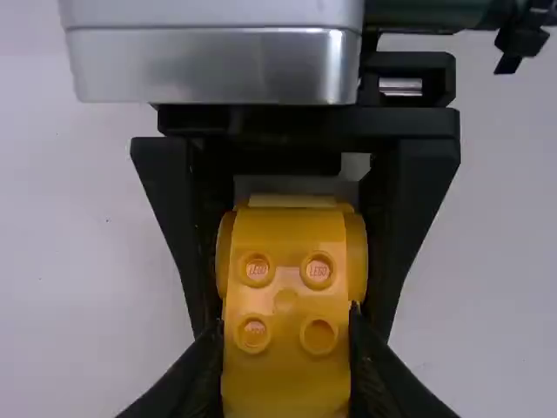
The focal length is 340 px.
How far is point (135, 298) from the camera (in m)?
0.146
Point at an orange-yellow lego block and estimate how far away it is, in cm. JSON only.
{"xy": [292, 252], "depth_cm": 9.1}
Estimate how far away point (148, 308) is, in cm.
14.4
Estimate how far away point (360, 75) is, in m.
0.099
